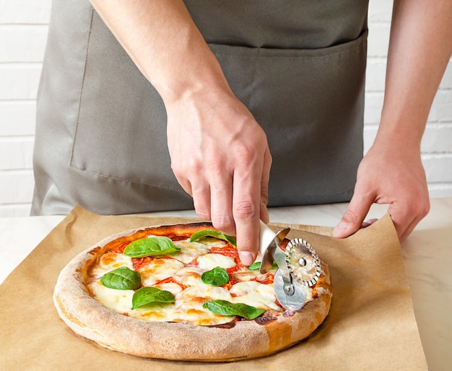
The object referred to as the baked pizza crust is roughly 10.1 inches long.
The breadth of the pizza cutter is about 2.4 inches.
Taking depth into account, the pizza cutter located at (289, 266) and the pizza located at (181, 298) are 4.8 inches apart.
